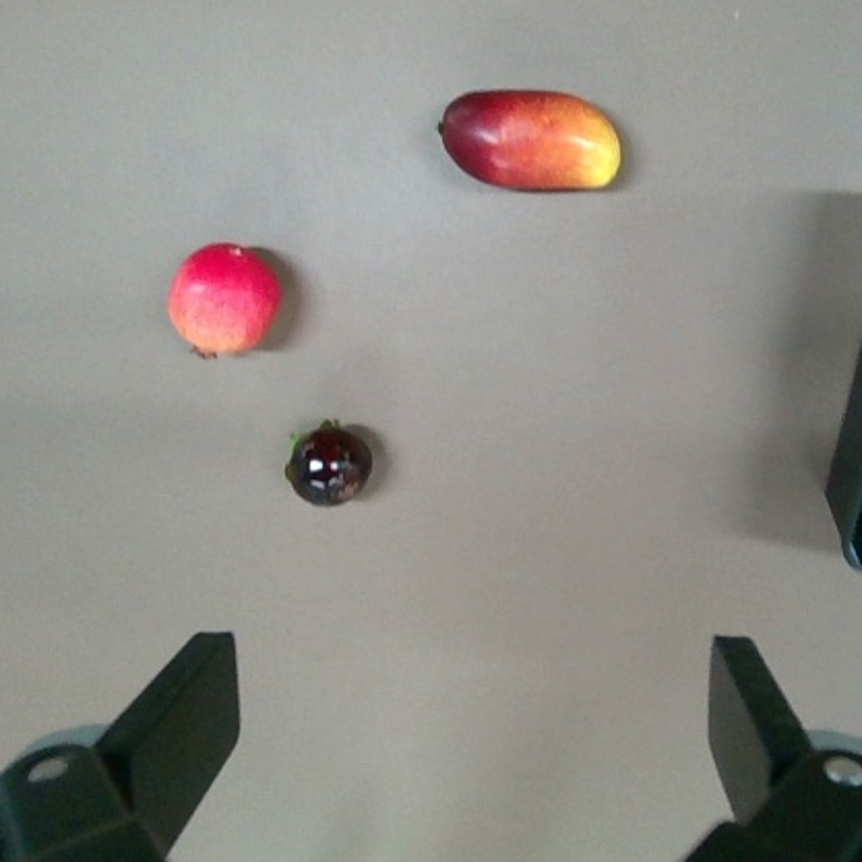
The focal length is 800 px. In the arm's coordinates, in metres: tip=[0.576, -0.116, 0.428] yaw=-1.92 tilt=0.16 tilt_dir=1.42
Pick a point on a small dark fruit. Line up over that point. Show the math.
Small dark fruit: at (331, 464)
Going straight down, the gripper lands at: (601, 388)
Error right in the image ≈ -0.193 m
Error up in the image ≈ -0.050 m
Image right, in the arm's axes = (cos(yaw), sin(yaw)) = (cos(-1.92), sin(-1.92)) = (-0.342, -0.940)
Image up, in the arm's axes = (-sin(yaw), cos(yaw)) = (0.940, -0.342)
Move = error right · image right + error up · image up = -0.193 · (-0.342, -0.940) + (-0.050) · (0.940, -0.342) = (0.019, 0.199) m
Goal = tip + move = (0.576, -0.116) + (0.019, 0.199) = (0.595, 0.083) m
Distance to move = √(0.019² + 0.199²) = 0.200 m
Lined up before moving (within 0.02 m)? 0.200 ≥ 0.02, so no
